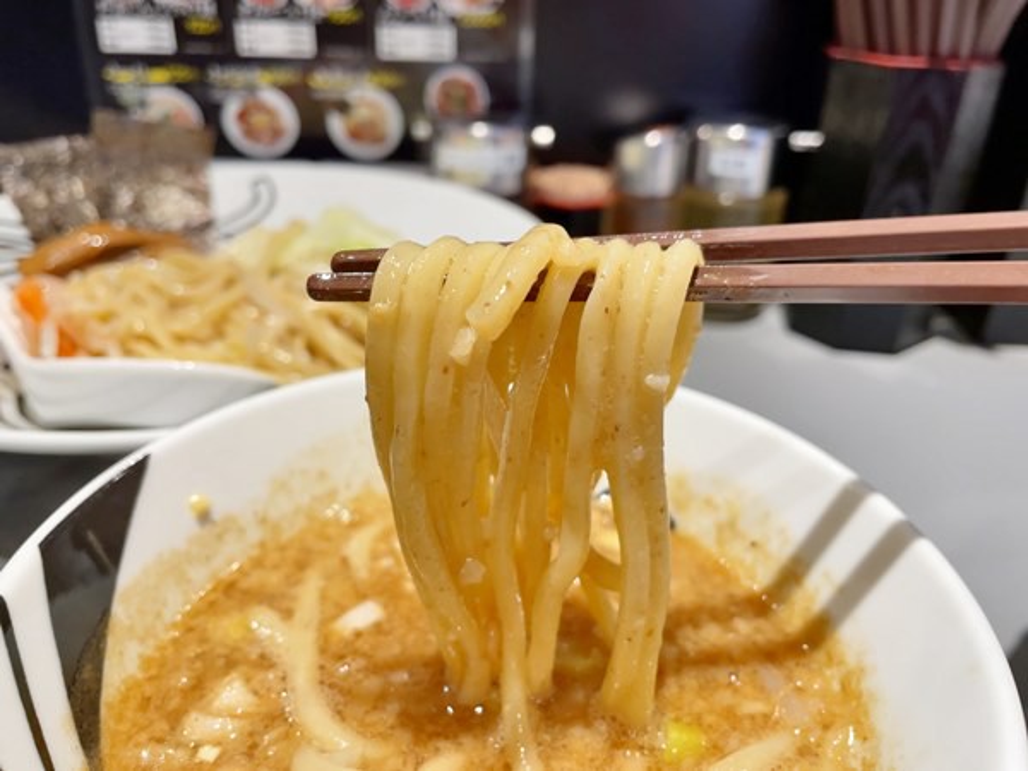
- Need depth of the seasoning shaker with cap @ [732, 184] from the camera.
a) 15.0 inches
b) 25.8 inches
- b)
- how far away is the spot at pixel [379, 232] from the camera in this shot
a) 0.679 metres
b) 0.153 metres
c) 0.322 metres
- a)
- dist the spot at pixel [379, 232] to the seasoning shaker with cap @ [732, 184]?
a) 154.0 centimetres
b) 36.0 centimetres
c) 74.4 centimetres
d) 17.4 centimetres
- d)
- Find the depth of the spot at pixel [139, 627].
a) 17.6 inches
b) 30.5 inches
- a)
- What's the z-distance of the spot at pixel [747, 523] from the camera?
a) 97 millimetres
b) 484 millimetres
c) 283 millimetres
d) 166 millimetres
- b)
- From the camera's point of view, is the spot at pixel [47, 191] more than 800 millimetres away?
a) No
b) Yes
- a)
